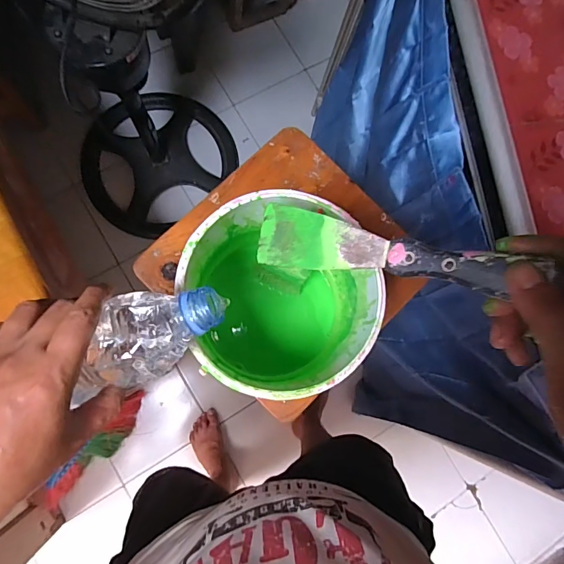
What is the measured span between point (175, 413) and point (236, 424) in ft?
0.645

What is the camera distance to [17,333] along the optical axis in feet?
0.878

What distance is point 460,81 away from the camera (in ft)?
2.160

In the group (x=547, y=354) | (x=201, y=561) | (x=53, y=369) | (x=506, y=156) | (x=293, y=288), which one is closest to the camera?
(x=547, y=354)

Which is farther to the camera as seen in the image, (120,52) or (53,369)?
(120,52)

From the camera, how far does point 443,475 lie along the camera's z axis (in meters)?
1.352

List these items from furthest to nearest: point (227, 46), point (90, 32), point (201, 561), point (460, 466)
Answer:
point (227, 46) > point (460, 466) > point (90, 32) > point (201, 561)

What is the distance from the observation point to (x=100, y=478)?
4.125 ft

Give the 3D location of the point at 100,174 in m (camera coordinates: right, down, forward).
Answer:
(-0.606, -0.358, 1.387)

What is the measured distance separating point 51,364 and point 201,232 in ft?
0.525

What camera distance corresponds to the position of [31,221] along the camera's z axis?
67.2cm

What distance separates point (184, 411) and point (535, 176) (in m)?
1.132

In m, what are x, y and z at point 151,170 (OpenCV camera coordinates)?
(-0.423, -0.363, 1.347)

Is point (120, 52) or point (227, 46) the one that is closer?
point (120, 52)

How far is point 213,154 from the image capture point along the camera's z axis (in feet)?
4.715

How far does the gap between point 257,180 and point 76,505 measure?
120.7 centimetres

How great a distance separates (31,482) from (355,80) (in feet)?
3.160

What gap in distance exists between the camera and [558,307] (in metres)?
0.223

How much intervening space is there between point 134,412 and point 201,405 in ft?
0.672

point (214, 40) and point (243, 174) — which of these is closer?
point (243, 174)

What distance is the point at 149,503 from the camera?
740 mm

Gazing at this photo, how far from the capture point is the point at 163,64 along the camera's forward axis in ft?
4.693

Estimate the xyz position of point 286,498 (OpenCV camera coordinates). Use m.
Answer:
(0.004, 0.194, 0.373)
